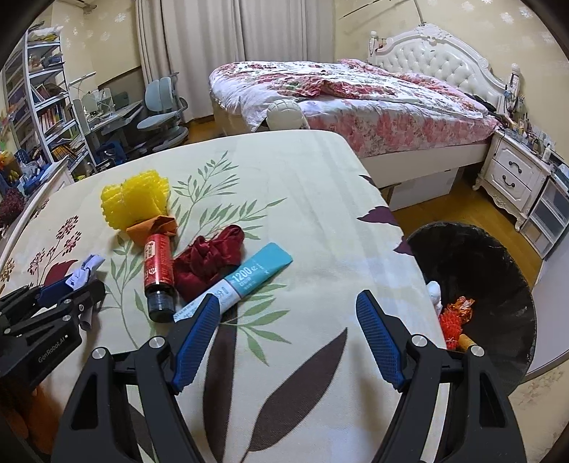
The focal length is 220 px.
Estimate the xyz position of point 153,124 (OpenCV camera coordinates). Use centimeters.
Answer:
(-126.5, -104.7, 170.7)

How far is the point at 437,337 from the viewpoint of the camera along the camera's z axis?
118 millimetres

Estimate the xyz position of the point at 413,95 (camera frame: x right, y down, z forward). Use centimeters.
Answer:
(56.1, -60.4, 72.5)

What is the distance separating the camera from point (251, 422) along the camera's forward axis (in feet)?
0.286

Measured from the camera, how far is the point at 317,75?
972mm

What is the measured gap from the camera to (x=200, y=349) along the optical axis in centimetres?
8.4

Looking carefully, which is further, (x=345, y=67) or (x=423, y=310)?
(x=345, y=67)

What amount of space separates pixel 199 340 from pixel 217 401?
0.049 m

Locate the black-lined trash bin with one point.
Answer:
(502,264)

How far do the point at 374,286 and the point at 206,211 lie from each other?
0.164 metres

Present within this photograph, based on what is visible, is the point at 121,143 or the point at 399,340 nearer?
the point at 399,340

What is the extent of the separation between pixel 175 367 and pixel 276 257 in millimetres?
110

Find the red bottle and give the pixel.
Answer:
(159, 268)

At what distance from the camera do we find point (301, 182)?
235mm

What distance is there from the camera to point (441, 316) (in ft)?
0.882

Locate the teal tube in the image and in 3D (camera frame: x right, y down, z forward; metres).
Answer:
(248, 279), at (-0.024, 0.031, 0.145)

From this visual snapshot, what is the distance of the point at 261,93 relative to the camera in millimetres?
564

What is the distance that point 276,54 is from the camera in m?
2.158

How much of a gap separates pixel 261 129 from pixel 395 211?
890 mm

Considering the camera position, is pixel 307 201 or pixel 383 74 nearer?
pixel 307 201
